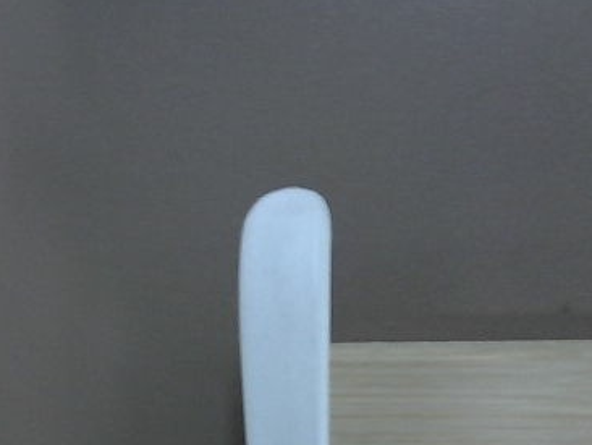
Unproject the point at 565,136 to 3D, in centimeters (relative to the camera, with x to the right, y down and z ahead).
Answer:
(8.5, -2.7, 24.5)

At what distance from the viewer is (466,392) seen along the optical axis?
0.23 metres

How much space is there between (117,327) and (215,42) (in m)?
0.10

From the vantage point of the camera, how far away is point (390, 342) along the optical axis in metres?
0.25

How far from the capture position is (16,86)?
0.846 ft

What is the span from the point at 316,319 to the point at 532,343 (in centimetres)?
7.5

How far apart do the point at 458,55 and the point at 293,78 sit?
0.177ft

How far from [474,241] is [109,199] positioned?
12.3 cm

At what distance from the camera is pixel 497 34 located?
247 millimetres

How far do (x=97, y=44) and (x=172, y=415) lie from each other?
130mm

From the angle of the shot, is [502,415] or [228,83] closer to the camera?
[502,415]

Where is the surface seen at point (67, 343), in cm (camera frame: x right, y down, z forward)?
(-7.9, 4.2, 25.4)

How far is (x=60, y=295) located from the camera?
255 millimetres

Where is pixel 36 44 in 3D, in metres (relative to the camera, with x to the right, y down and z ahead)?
(-0.091, -0.063, 0.258)

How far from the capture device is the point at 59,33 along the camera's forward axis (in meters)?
0.26

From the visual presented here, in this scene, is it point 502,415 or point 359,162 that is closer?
point 502,415

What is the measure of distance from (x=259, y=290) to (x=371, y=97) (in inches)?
3.48

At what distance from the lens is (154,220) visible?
0.25 meters

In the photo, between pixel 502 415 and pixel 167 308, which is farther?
pixel 167 308

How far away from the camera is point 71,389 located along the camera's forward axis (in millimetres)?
254

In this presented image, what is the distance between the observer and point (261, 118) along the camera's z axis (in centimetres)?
25.3
